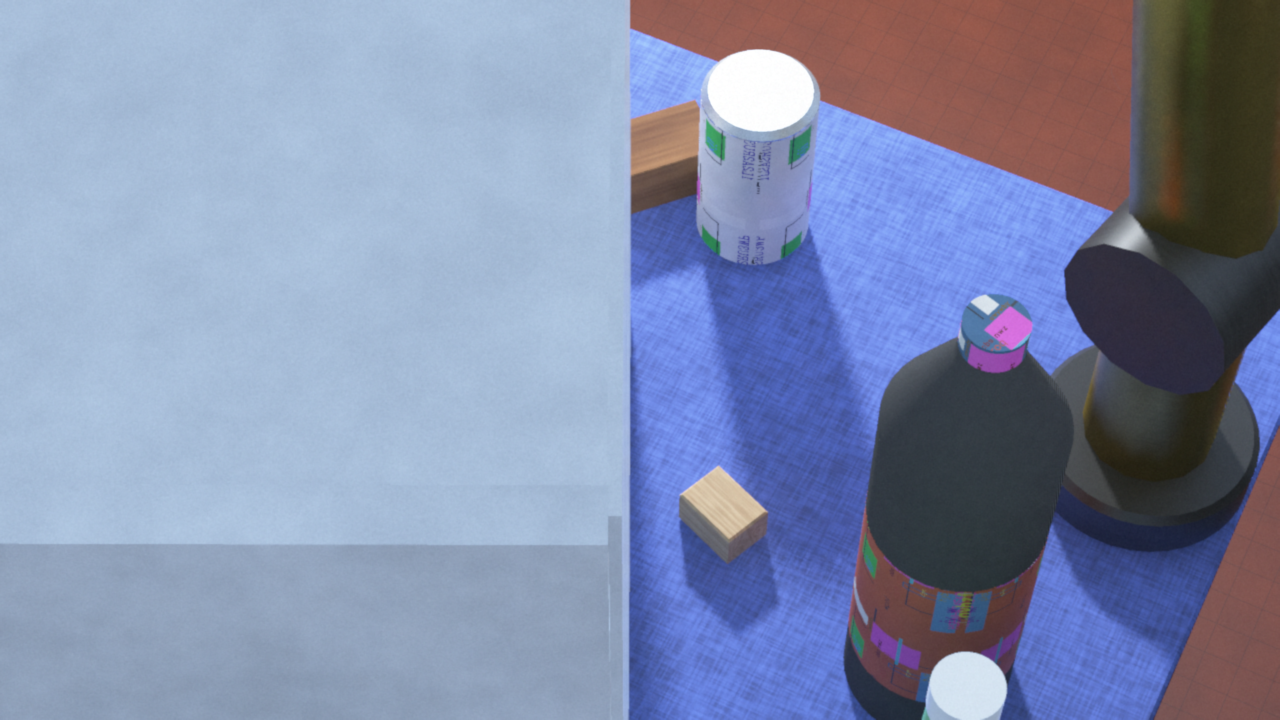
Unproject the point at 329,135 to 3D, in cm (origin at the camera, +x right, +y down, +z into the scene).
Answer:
(-8.8, -6.3, 71.6)

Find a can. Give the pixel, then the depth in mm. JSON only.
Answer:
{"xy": [756, 156], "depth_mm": 1392}

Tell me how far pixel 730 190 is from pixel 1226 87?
1.217ft

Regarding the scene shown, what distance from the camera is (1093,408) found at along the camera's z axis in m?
1.349

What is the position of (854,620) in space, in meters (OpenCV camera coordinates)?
(0.108, 0.131, 1.278)

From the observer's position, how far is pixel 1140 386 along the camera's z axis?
129.4 cm

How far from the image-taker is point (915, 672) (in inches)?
49.38

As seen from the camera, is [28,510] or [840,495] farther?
[840,495]

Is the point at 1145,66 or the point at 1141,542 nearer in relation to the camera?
the point at 1145,66

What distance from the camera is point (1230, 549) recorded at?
213.0 cm

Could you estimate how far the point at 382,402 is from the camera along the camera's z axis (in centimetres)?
66.5

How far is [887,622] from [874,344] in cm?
25.7

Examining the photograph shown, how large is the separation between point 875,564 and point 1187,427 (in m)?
0.212

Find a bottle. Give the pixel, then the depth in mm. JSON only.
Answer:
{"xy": [955, 509], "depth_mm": 1123}

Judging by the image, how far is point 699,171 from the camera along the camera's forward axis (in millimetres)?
1446

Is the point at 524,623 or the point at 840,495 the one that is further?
the point at 840,495

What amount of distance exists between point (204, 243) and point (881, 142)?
2.906ft

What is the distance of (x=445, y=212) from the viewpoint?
27.57 inches

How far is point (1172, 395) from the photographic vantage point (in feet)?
4.230
